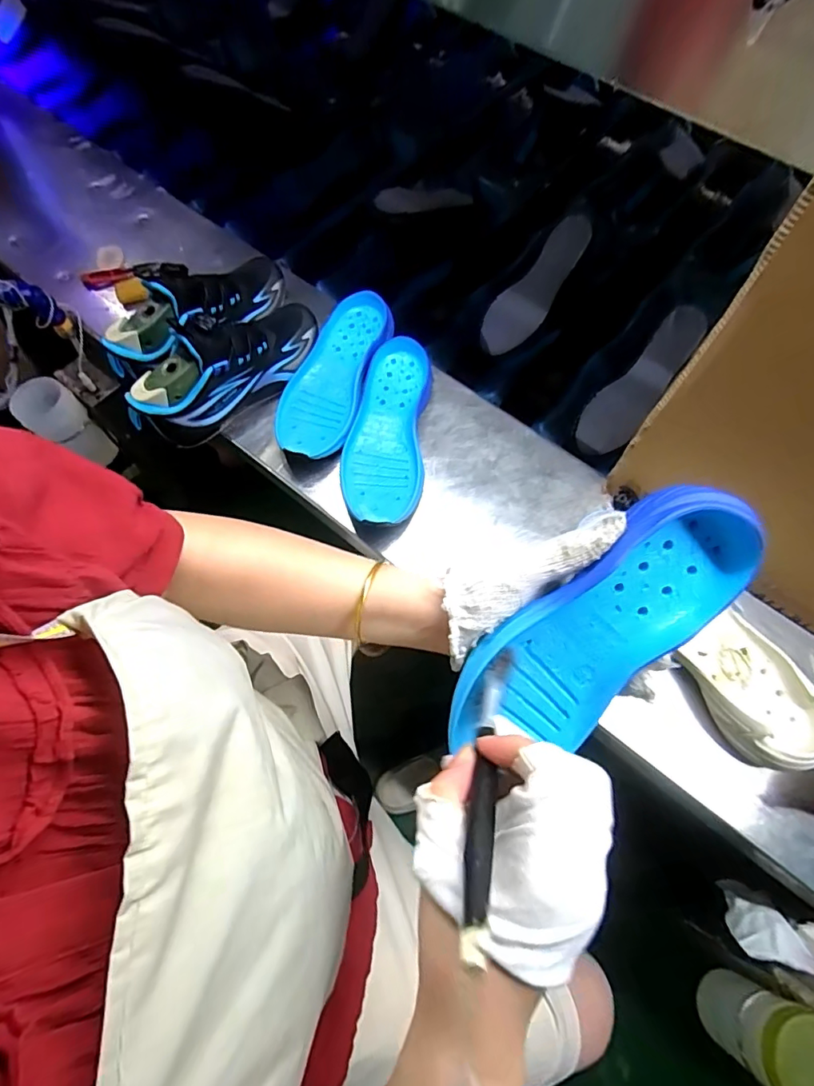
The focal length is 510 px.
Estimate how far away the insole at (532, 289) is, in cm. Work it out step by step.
Edges: (590, 223), (484, 351)
Real size: about 22.7 cm
Size in the image = sqrt((590 - 484)^2 + (351 - 223)^2) = 166 px
Depth = focal length * real size / size in the image = 510 * 22.7 / 166 = 69.7 cm
